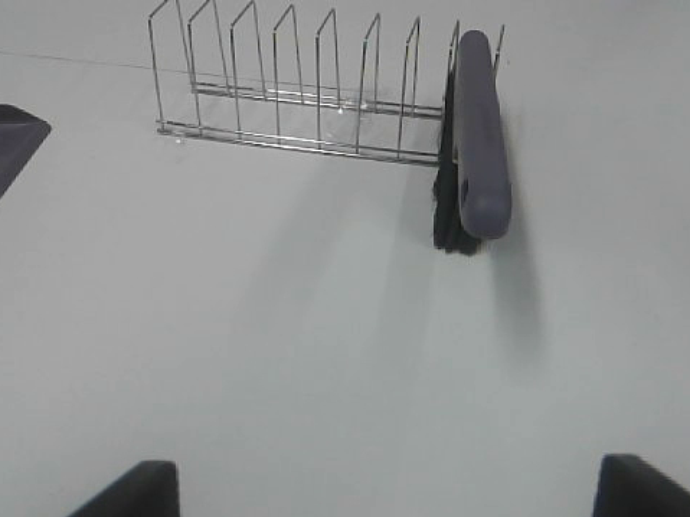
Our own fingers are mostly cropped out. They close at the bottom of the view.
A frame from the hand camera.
For alignment with the brush handle, what lateral step should the arm take? Answer: 64 millimetres right, approximately.
What forward distance along the gripper's pointing direction separates the fingertips from the brush handle? Answer: Roughly 307 millimetres.
